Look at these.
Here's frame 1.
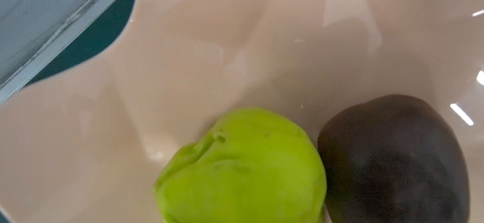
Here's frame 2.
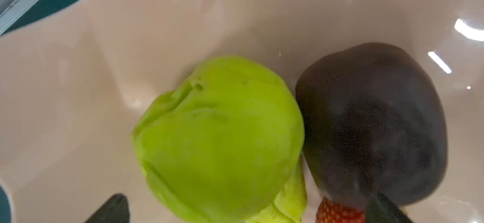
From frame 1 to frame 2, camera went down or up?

Down.

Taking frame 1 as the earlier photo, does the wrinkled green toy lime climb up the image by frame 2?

Yes.

